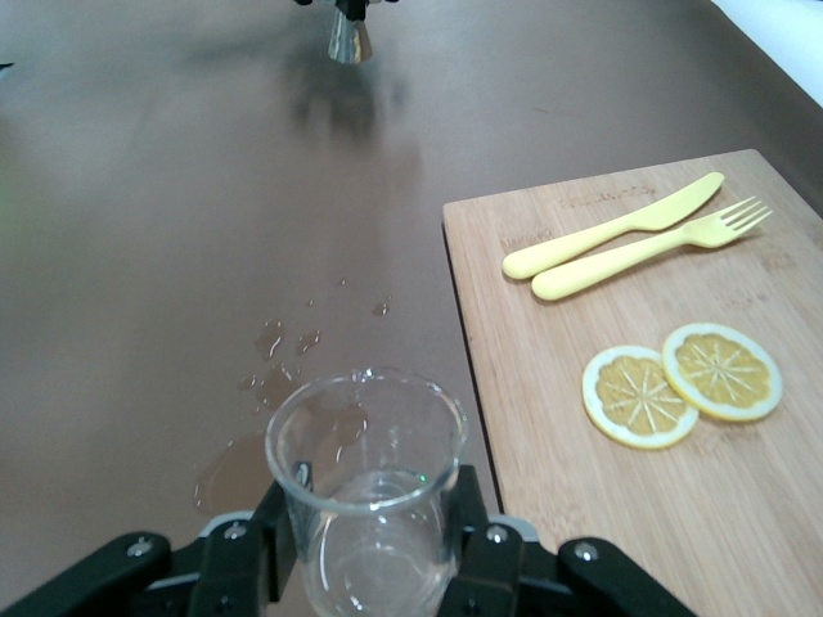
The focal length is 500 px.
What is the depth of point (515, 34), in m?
0.561
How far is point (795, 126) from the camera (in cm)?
39.8
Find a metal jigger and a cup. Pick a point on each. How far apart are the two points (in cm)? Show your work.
Metal jigger: pixel (350, 48), depth ≈ 47.5 cm
Cup: pixel (364, 444), depth ≈ 17.6 cm
Offset across the image ≈ 30.3 cm
Depth offset = 47.5 - 17.6 = 29.9 cm
Distance = √(offset across the image² + depth offset²) = √(30.3² + 29.9²) = 42.6 cm
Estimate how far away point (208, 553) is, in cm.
10.9
